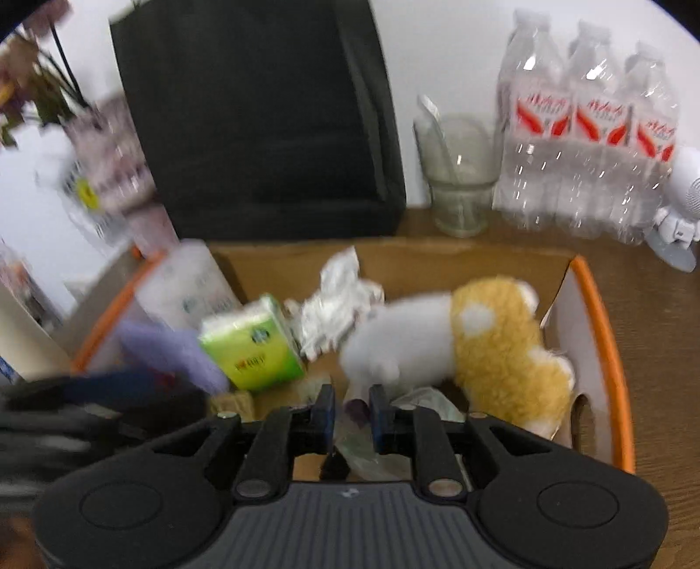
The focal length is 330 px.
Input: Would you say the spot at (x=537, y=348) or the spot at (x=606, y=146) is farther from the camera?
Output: The spot at (x=606, y=146)
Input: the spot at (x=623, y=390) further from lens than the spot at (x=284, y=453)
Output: Yes
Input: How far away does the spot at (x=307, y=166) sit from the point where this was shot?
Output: 9.5 inches
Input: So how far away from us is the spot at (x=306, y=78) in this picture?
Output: 7.2 inches
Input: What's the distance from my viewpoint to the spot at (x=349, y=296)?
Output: 7.1 inches
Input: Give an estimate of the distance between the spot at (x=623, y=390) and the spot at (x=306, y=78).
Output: 10.3 inches
